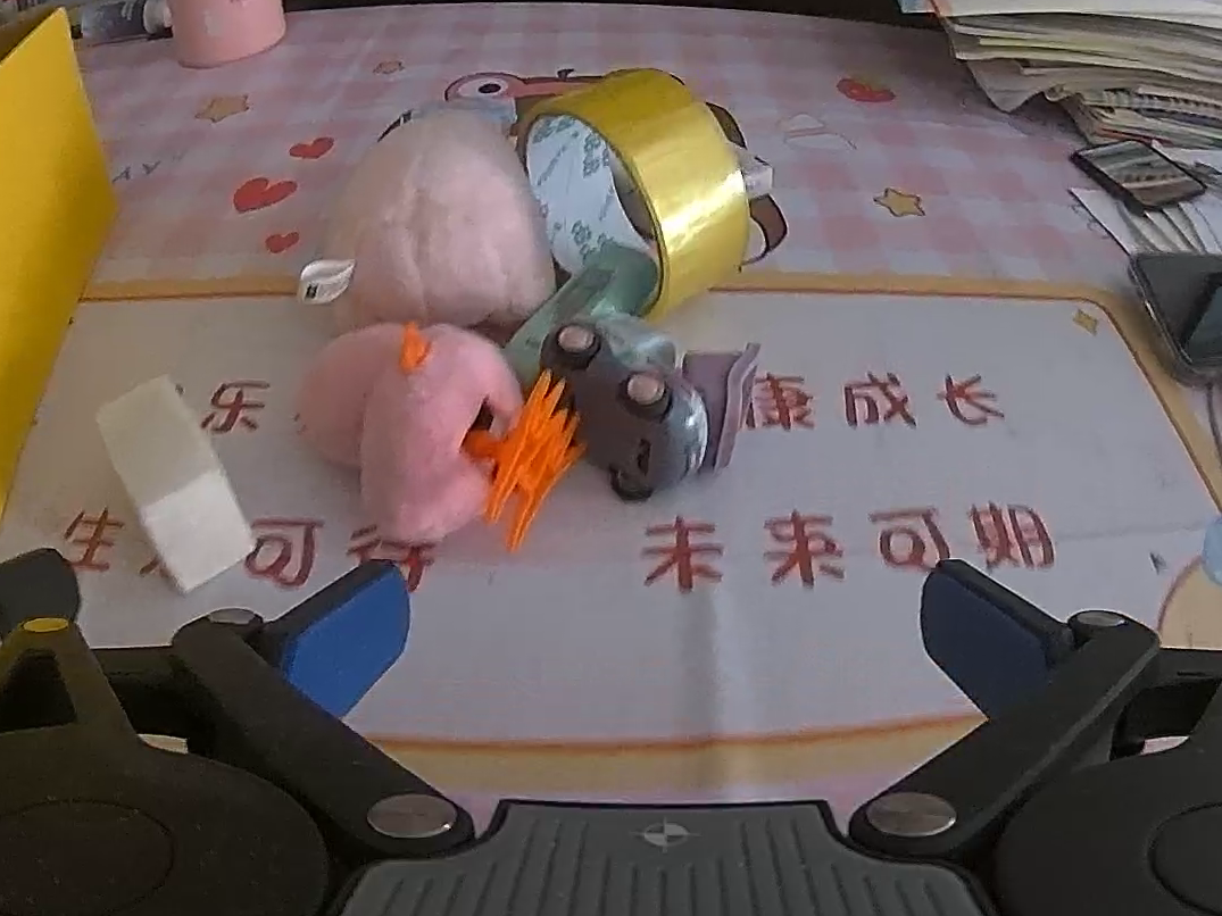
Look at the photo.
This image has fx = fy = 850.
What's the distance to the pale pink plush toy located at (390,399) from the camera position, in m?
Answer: 0.228
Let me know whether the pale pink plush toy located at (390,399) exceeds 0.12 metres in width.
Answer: nope
